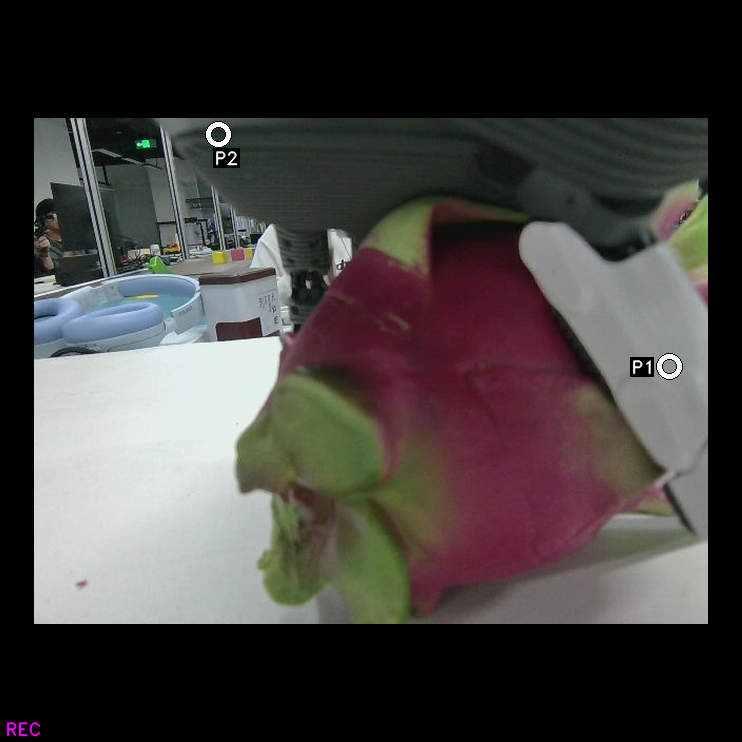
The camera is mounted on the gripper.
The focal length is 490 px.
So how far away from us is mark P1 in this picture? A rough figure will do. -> 8 cm
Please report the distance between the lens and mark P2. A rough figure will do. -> 8 cm
